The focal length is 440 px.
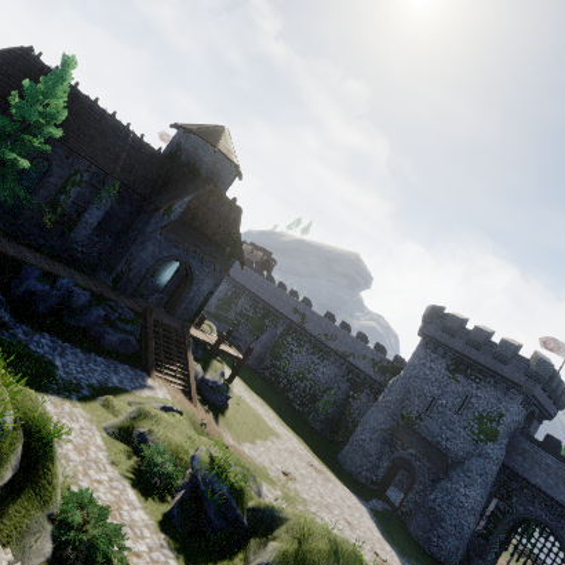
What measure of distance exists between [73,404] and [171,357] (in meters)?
10.0

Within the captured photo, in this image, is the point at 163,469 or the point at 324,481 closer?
the point at 163,469

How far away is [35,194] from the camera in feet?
86.5

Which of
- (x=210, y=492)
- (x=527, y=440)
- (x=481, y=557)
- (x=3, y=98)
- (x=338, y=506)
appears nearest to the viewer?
(x=210, y=492)

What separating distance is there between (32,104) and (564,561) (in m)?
44.6

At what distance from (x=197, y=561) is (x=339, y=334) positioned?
39933mm

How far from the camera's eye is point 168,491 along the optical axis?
1467 cm

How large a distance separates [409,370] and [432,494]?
33.9ft

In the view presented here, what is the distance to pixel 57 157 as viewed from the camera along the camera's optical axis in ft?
86.4

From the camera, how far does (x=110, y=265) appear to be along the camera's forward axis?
29885 millimetres

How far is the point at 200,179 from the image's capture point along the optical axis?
3070 cm

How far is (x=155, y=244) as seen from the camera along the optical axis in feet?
94.2

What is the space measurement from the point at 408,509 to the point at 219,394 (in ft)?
62.6

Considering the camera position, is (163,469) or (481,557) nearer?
(163,469)

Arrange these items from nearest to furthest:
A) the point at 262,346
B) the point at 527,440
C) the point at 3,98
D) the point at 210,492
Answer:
the point at 210,492 → the point at 3,98 → the point at 527,440 → the point at 262,346

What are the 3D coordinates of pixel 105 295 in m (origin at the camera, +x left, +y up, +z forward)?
(9.83, -0.65, 25.41)

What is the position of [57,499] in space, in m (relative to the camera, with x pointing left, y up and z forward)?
(4.55, -4.38, 9.59)

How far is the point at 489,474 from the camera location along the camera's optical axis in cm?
3432

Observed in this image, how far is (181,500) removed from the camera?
13.6 m

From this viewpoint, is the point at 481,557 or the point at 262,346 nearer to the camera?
the point at 481,557

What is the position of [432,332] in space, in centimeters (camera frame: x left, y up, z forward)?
(-1407, -462, 4087)

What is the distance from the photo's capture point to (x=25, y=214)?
26.6 meters

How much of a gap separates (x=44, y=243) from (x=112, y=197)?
15.7 feet
